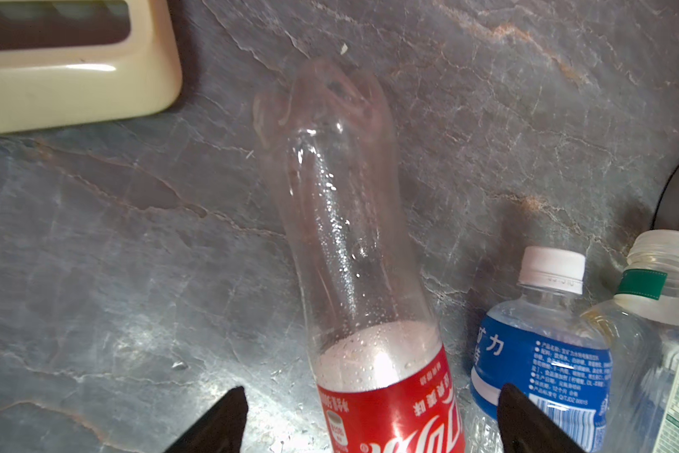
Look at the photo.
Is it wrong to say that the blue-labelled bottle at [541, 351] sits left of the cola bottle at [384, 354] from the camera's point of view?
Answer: yes
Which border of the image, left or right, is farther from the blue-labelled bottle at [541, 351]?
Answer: left
